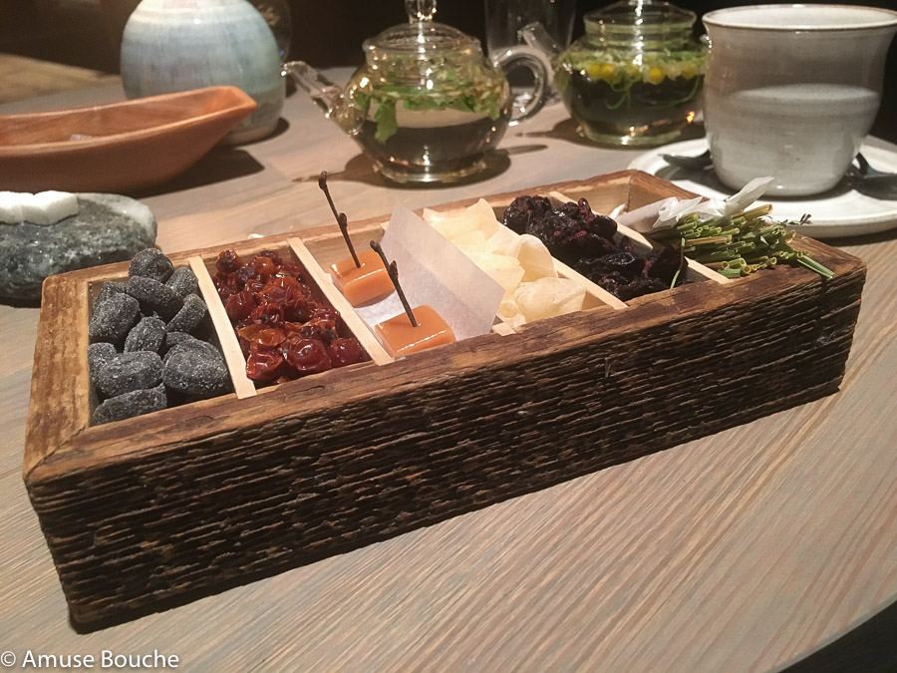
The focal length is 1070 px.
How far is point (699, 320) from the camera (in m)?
0.377
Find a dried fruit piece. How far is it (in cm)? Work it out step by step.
Position in the image: (130, 405)
Endpoints: (92, 417), (165, 395)
Apparent size = sqrt((165 - 92)^2 + (417 - 395)^2) = 76 px
Actual size ≈ 2.5 cm
Depth = focal length * actual size / apparent size = 1070 * 2.5 / 76 = 35.2 cm
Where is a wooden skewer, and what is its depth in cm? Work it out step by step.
Position in the image: (395, 281)
Endpoints: (375, 240), (416, 326)
Apparent size = sqrt((416 - 375)^2 + (326 - 240)^2) = 95 px
Actual size ≈ 3.4 cm
Depth = focal length * actual size / apparent size = 1070 * 3.4 / 95 = 38.3 cm
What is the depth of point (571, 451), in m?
0.381
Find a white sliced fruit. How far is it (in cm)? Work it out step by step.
Position in the image: (549, 298)
Endpoints: (517, 302), (584, 293)
Apparent size = sqrt((584 - 517)^2 + (302 - 293)^2) = 68 px
Actual size ≈ 2.5 cm
Depth = focal length * actual size / apparent size = 1070 * 2.5 / 68 = 39.3 cm
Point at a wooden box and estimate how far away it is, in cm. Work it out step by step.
Position in the image: (407, 423)
Endpoints: (36, 506), (855, 315)
Apparent size = sqrt((855 - 36)^2 + (506 - 315)^2) = 841 px
Actual size ≈ 27.8 cm
Depth = focal length * actual size / apparent size = 1070 * 27.8 / 841 = 35.4 cm
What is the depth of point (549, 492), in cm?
38.2
